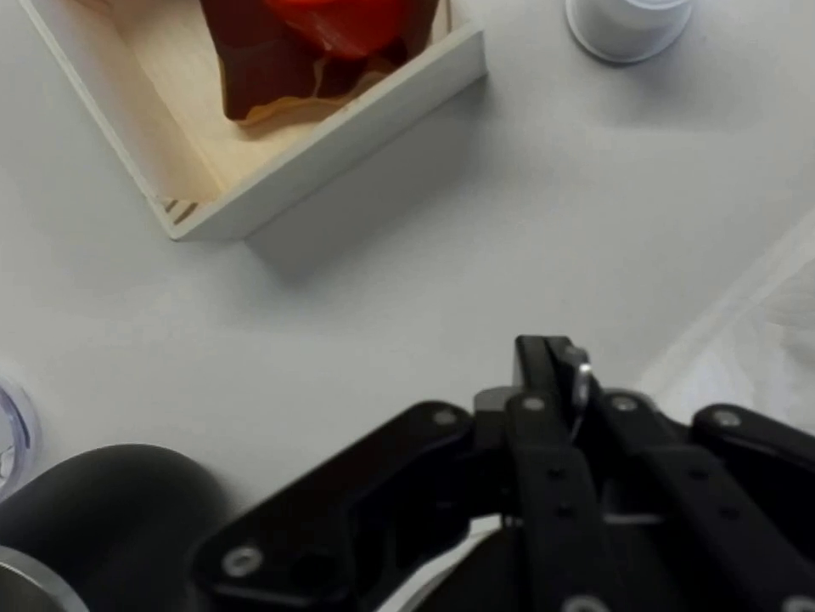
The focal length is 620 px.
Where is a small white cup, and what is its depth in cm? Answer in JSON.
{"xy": [624, 31], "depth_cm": 22.8}
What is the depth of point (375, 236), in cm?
27.6
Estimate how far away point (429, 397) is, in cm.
28.3
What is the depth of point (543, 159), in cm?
26.3
